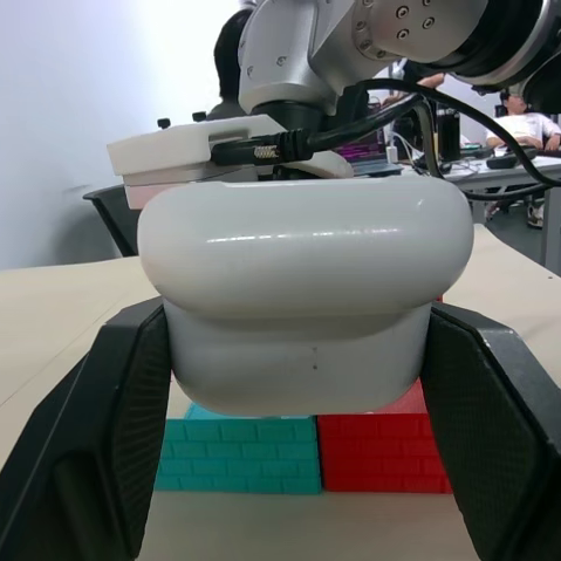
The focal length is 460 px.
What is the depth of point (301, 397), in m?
0.086
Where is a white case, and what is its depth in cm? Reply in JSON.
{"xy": [307, 299], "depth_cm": 7.4}
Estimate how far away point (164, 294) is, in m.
0.078
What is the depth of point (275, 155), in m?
0.155
